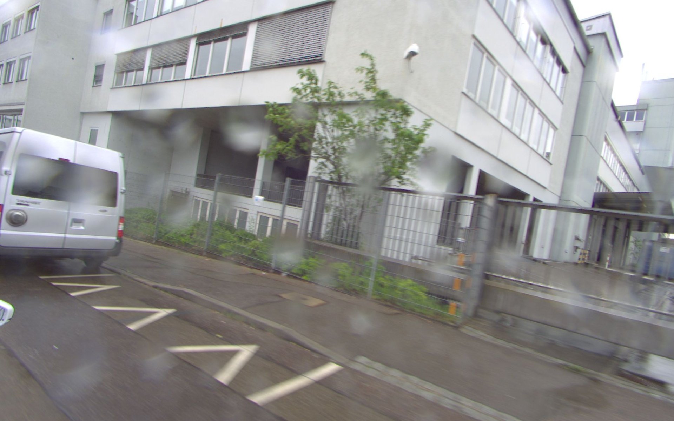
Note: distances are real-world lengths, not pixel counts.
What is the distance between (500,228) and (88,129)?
26534mm

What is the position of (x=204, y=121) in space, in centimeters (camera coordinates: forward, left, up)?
(1835, 712, 501)

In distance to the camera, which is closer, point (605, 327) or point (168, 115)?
point (605, 327)

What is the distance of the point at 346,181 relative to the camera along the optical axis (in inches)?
383

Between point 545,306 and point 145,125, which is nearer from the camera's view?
point 545,306

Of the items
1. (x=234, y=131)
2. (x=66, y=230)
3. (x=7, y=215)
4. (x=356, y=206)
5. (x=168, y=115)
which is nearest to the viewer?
(x=7, y=215)

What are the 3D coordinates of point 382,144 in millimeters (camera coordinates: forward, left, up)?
(8543, -1095, 1791)

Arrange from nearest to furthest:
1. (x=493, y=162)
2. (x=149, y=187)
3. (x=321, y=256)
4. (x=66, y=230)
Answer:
1. (x=66, y=230)
2. (x=321, y=256)
3. (x=493, y=162)
4. (x=149, y=187)

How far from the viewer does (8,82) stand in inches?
1057

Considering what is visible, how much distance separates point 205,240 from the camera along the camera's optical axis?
10.2 meters

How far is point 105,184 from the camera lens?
640cm

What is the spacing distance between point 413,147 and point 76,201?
6.55 metres

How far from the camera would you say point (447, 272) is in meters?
6.69

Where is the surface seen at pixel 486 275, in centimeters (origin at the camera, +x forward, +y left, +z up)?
(675, -289, -104)

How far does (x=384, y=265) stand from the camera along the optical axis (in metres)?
7.63

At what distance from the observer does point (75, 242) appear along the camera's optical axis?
599 cm

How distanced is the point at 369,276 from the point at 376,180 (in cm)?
279

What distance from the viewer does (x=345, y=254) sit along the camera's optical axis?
8.10 metres

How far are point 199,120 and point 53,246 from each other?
548 inches

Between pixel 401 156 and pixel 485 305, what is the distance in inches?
179

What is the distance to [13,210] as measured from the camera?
16.4ft

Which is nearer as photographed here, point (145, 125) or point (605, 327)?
point (605, 327)

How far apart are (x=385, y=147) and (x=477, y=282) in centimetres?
510
